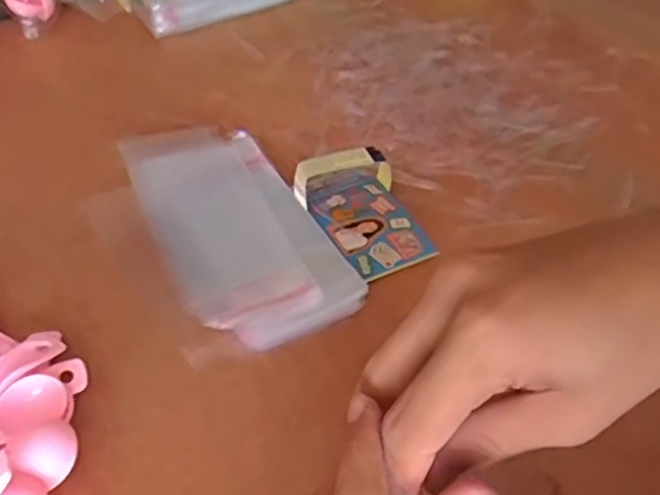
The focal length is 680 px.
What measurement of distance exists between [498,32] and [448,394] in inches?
23.50

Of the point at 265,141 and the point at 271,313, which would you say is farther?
the point at 265,141

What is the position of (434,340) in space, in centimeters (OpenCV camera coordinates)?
(3.6, 3.2, 22.9)

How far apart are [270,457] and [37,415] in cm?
12.5

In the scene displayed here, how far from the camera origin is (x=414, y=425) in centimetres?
21.3

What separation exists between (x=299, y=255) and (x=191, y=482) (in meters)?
0.171

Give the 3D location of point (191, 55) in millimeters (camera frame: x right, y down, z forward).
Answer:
(-142, -197, 711)

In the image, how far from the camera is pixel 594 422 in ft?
0.709

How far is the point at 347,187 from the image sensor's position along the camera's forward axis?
1.718 ft

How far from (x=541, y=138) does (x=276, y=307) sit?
0.940 ft

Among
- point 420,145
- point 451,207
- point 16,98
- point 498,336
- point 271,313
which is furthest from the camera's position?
point 16,98

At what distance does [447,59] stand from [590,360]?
1.726 ft

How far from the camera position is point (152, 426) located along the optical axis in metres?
0.376

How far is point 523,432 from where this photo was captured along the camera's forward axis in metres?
0.226

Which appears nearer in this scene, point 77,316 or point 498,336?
point 498,336

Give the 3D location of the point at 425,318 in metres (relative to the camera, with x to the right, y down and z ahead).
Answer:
(0.032, 0.024, 0.229)

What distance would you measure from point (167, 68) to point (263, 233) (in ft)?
0.954

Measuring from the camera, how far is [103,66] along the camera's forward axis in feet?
2.307

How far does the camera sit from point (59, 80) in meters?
0.680

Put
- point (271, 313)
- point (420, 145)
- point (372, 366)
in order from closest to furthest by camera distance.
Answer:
point (372, 366) < point (271, 313) < point (420, 145)

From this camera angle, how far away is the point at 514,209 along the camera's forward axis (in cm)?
50.4

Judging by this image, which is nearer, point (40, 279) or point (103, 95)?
point (40, 279)

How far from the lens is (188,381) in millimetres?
395
